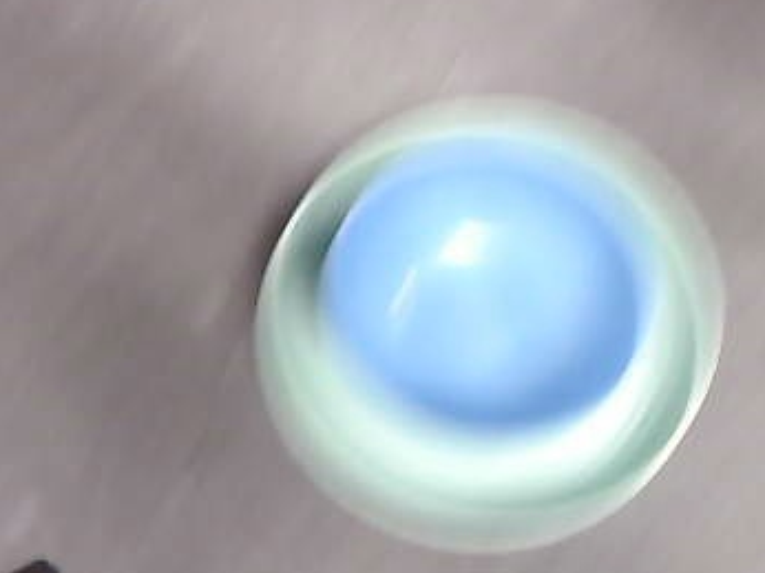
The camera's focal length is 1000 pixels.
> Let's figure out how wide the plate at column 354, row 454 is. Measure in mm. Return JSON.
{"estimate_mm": 201}
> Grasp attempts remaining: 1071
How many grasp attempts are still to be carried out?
There are 1071 grasp attempts remaining.
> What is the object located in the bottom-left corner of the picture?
A small, dark object, partly visible
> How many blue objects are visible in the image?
There is one blue object visible.
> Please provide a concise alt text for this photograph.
A blurry view of a round blue object resting within a pale green round dish on a greyish surface.
